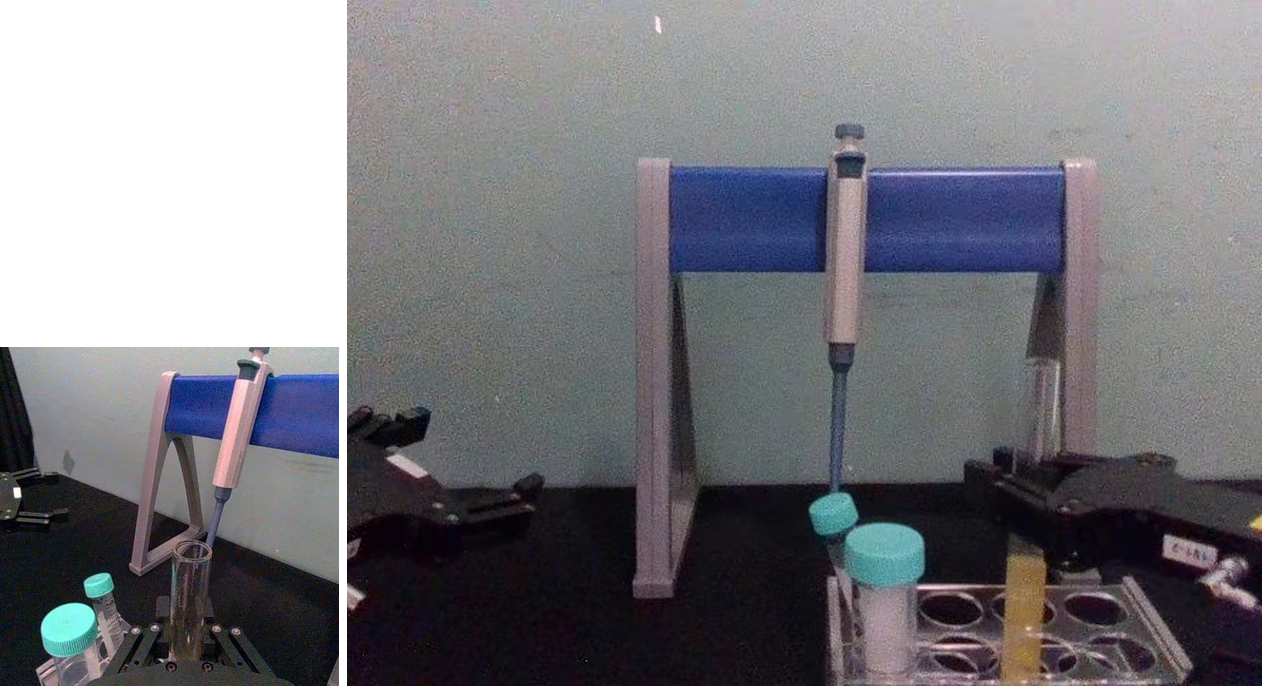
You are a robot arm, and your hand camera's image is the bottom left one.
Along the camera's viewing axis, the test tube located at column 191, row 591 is 0.12 m out.
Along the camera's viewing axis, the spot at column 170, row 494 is 0.58 m out.
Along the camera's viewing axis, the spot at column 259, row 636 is 0.32 m out.
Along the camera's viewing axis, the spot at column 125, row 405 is 0.58 m out.
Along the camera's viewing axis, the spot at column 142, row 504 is 0.39 m out.
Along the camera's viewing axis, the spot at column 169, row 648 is 0.13 m out.
